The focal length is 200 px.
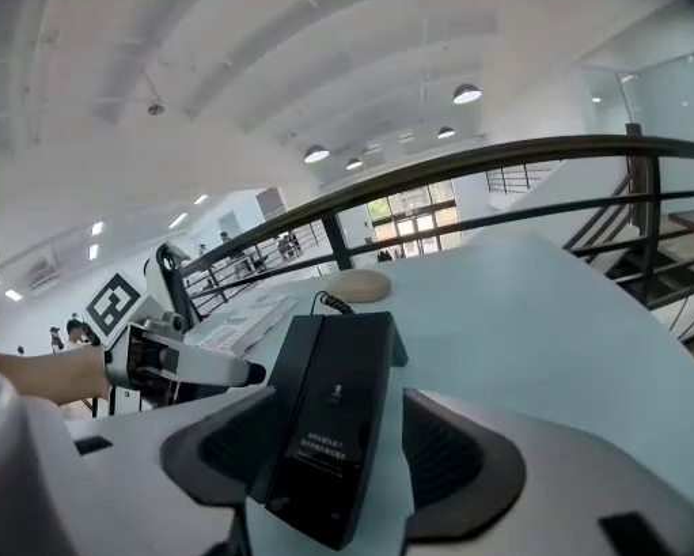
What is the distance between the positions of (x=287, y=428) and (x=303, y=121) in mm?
5756

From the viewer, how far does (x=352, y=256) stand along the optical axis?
0.838m

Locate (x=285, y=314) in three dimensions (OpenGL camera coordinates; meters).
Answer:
(-0.161, -0.097, -0.521)

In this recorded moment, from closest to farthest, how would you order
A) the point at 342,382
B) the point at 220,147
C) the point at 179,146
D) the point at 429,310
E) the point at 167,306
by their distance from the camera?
1. the point at 342,382
2. the point at 429,310
3. the point at 167,306
4. the point at 179,146
5. the point at 220,147

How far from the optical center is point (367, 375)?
0.152 meters

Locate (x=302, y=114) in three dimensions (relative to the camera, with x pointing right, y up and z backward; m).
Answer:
(-0.981, 3.792, -4.014)

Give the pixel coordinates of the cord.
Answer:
(332, 303)

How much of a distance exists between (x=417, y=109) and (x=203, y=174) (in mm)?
5466

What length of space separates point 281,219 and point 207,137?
4.365m

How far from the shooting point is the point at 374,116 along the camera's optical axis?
4.633 metres

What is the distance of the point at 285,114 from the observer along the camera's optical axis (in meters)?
3.865

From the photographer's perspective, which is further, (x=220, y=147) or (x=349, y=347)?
(x=220, y=147)

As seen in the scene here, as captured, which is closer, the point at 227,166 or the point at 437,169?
the point at 437,169

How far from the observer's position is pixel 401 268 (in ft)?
1.859

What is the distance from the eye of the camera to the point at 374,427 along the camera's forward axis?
0.126m

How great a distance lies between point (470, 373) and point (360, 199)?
64.5cm

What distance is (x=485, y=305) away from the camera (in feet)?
0.995

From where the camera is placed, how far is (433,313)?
0.334 m
